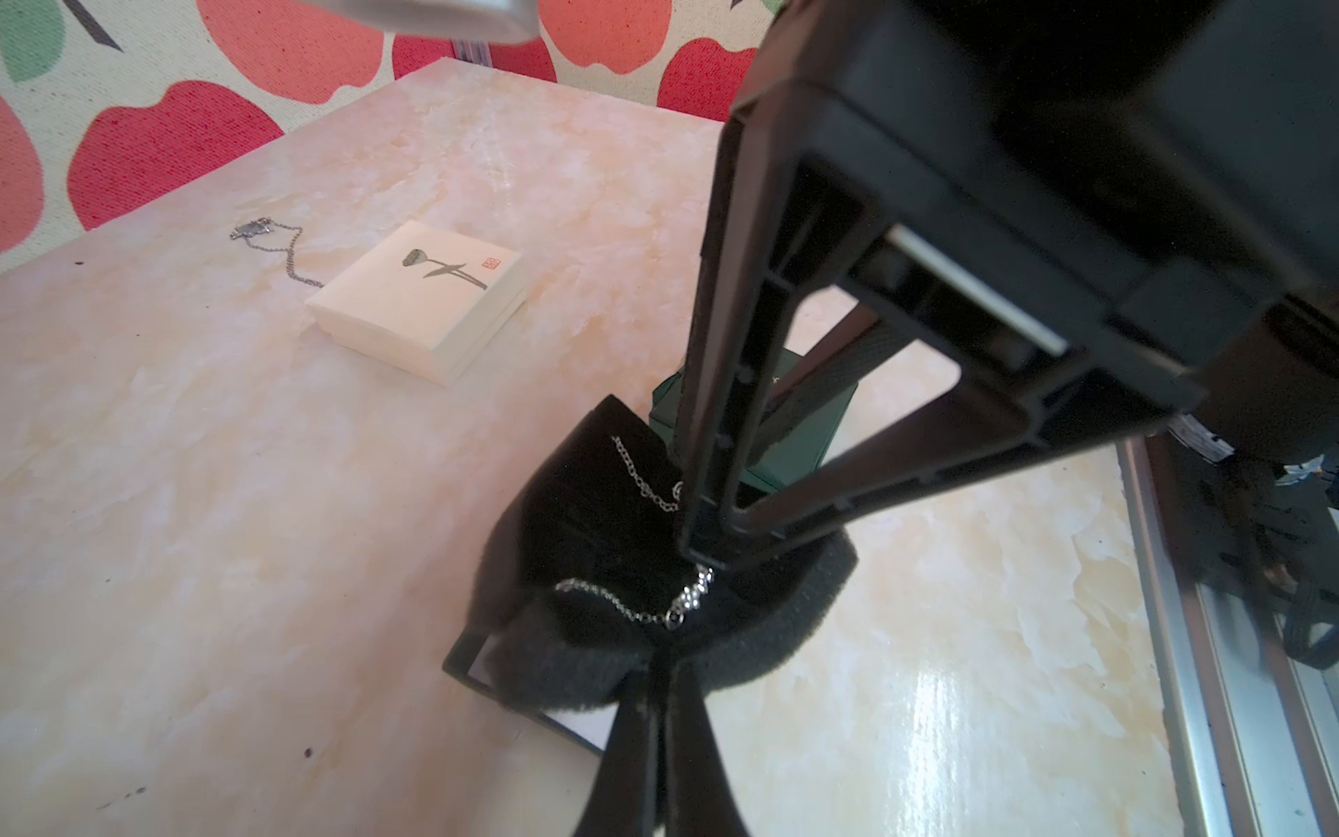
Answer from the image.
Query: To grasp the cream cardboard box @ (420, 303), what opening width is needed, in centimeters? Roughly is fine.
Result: 9 cm.
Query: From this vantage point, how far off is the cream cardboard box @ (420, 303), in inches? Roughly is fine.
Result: 11 in.
